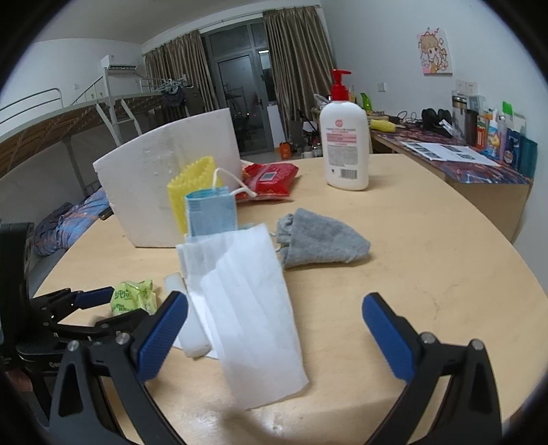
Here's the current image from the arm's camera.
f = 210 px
For the point at (392, 285) versus the point at (375, 252), closer to the camera is the point at (392, 285).
The depth of the point at (189, 360) is 14 centimetres.
From where the picture was taken, the point at (364, 124) is about 26 centimetres away.
